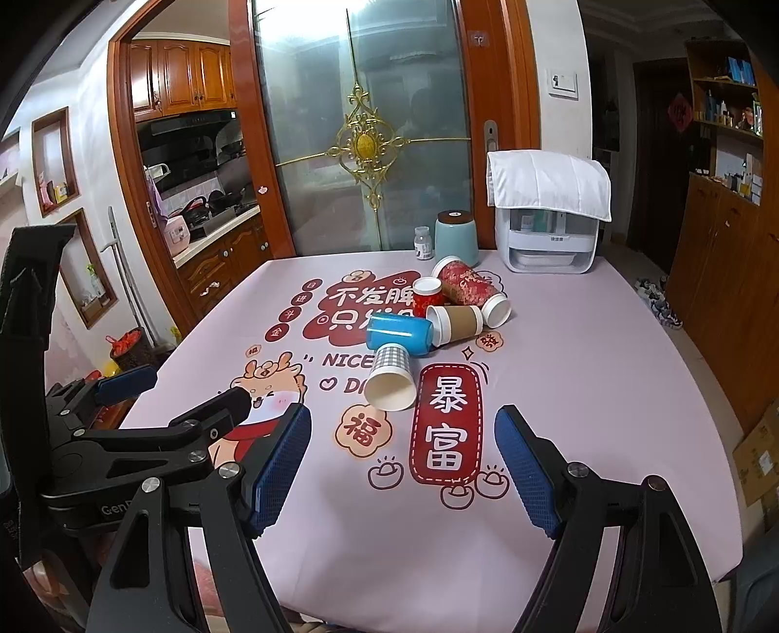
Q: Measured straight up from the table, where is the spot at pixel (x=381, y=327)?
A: 57 mm
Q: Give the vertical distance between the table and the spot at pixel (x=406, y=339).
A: 43 mm
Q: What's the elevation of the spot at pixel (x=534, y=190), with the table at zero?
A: 222 mm
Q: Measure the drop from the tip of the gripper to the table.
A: 242 mm
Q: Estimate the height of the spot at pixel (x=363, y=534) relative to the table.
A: 0 mm
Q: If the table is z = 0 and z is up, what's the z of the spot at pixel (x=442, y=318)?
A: 63 mm
